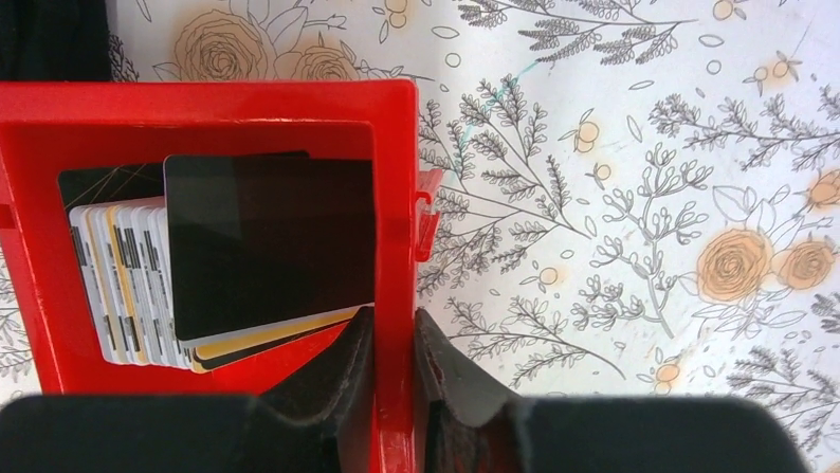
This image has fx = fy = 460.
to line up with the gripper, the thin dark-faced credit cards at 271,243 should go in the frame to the right.
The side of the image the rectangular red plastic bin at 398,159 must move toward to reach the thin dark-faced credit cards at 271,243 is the left.
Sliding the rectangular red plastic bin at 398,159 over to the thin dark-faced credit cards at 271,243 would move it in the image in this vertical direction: down.
